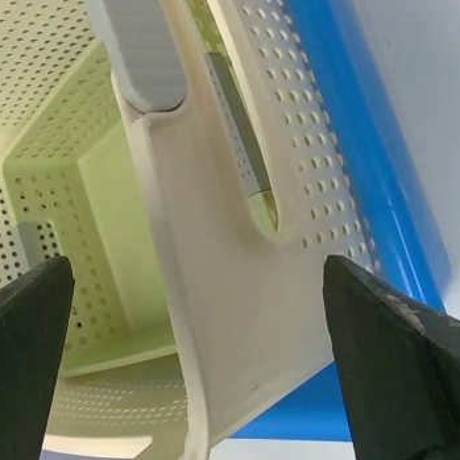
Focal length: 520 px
### does the tool need to go right to center on the cream perforated plastic basket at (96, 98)
(a) Yes
(b) No
b

### how much further forward from fingertips to the cream perforated plastic basket
(a) 40 centimetres
(b) 26 centimetres
b

